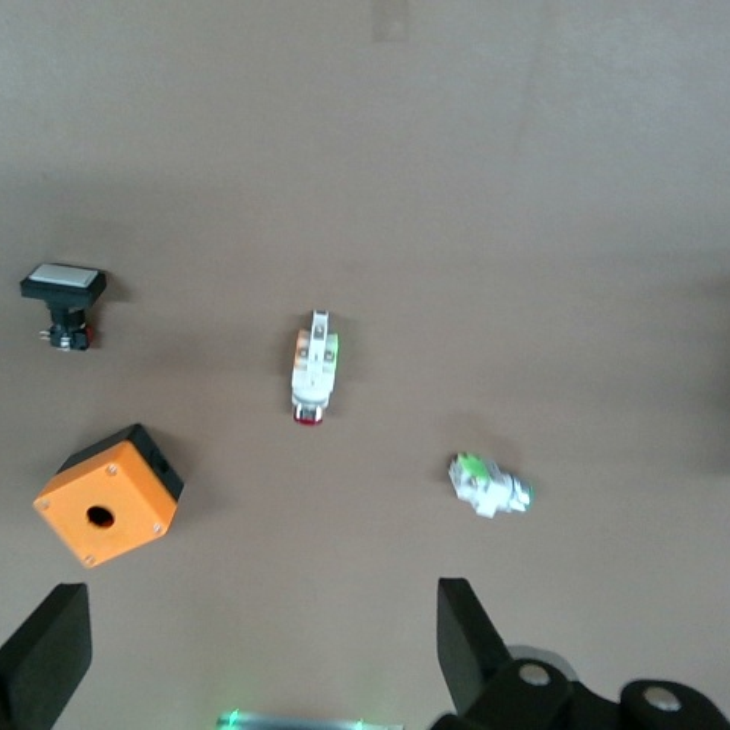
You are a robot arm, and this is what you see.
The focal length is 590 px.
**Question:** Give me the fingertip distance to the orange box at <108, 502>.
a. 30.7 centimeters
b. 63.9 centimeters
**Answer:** a. 30.7 centimeters

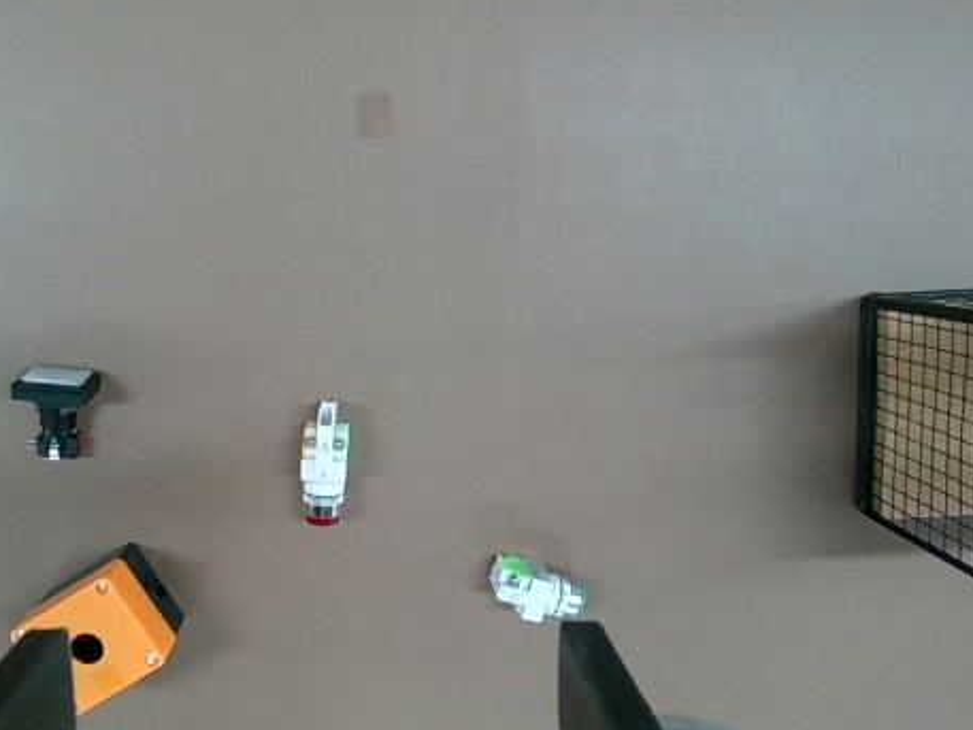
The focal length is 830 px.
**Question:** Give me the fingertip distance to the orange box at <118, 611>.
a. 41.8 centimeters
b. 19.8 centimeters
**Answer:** a. 41.8 centimeters

